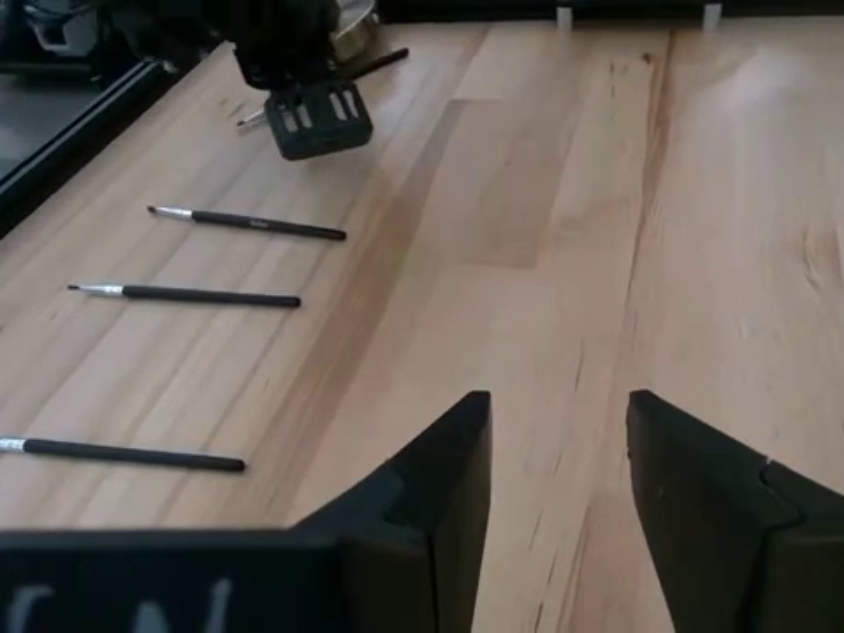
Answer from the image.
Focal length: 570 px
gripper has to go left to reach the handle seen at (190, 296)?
yes
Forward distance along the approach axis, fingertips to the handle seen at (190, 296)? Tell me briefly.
I'd say 18.5 cm.
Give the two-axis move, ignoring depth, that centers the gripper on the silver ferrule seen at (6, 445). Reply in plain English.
23.5 cm left and 8.3 cm down to line up with the silver ferrule seen at (6, 445).
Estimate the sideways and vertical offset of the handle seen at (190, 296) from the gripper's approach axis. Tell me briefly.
You'd move 17.7 cm left and 3.3 cm down.
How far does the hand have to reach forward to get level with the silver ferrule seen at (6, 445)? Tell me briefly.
Around 12.0 cm forward.
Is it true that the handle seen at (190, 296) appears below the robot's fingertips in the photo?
No.
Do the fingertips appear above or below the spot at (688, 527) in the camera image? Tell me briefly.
The fingertips appear above the spot at (688, 527) in the camera image.
